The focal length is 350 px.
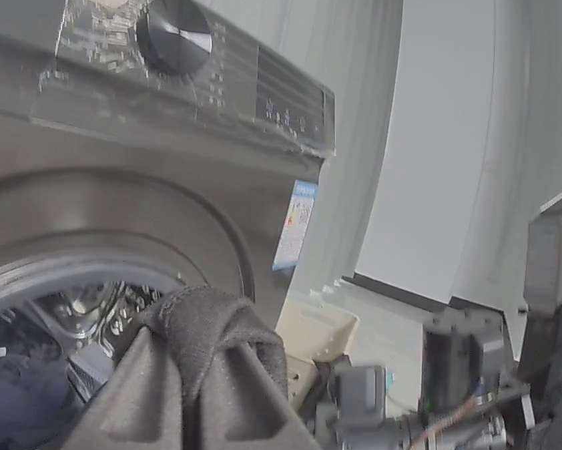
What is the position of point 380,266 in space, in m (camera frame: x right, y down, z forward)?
(0.729, 0.314, 2.663)

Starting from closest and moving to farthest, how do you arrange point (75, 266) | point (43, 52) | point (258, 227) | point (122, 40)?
point (43, 52)
point (122, 40)
point (75, 266)
point (258, 227)

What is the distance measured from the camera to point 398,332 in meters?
2.015

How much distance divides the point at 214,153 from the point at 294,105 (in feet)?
0.416

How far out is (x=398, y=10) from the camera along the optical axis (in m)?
2.353

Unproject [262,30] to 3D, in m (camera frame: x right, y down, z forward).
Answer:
(-0.038, -0.663, 1.076)

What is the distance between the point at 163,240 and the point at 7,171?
14.9 cm

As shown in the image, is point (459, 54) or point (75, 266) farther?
point (459, 54)

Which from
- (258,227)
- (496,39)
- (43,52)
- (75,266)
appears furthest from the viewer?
(496,39)

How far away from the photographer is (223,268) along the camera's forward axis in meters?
0.368

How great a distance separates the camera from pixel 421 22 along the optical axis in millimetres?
2376

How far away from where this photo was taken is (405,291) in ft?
8.449

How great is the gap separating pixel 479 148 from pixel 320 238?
1.332 metres

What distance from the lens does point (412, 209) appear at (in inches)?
100.00

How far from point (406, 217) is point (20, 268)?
8.547ft

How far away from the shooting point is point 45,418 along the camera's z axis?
40.8 cm

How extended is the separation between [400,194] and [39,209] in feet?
8.537

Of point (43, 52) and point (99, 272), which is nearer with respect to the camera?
point (43, 52)

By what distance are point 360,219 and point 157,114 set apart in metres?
2.365

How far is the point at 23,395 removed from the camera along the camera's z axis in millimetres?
413

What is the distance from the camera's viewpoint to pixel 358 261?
8.995ft

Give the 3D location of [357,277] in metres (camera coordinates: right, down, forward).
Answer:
(0.573, 0.399, 2.720)

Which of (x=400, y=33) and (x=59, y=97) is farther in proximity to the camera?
(x=400, y=33)
